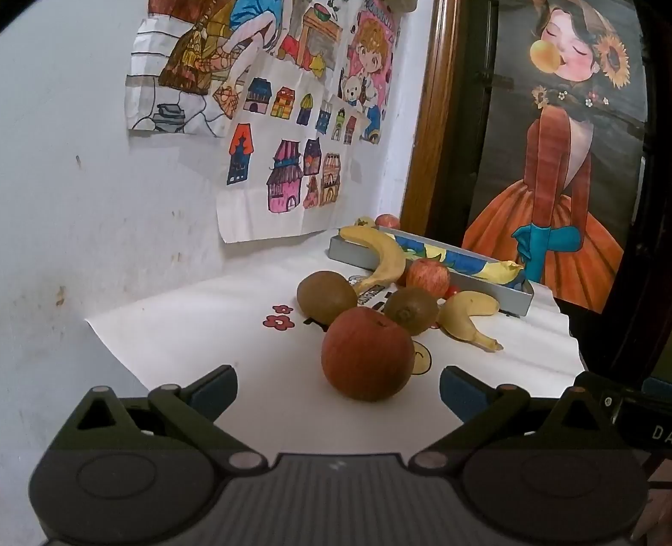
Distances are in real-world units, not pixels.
The direct distance between point [124, 168] and point [126, 263] works out to 9 centimeters.
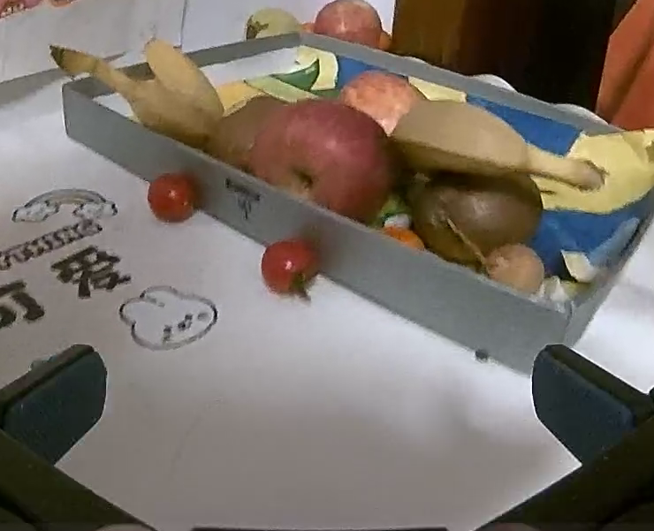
The direct distance between point [608, 195] and point [247, 482] works out to 31 centimeters.
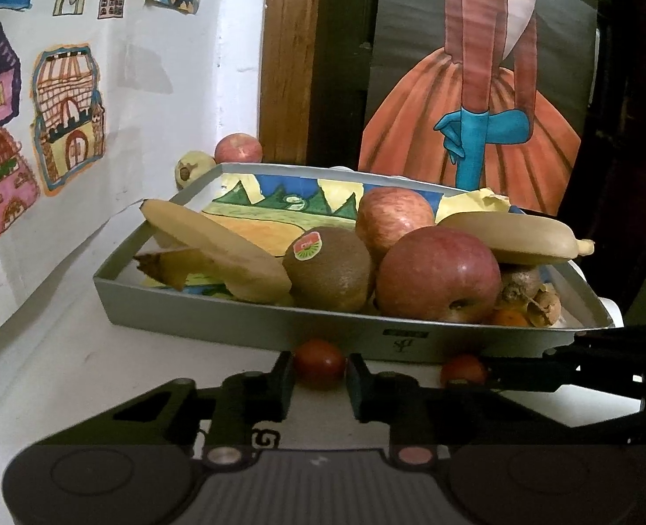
The direct distance between point [560, 293] and point [143, 260] works out to 30 centimeters.
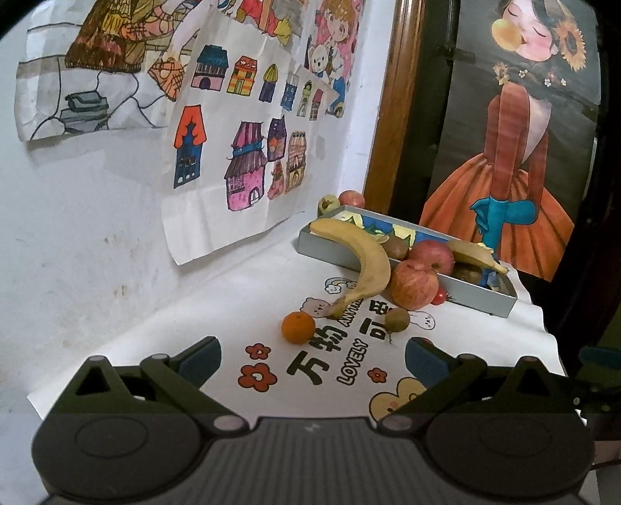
The direct distance between point [413, 365] and point [279, 371] works out to 13 centimeters.
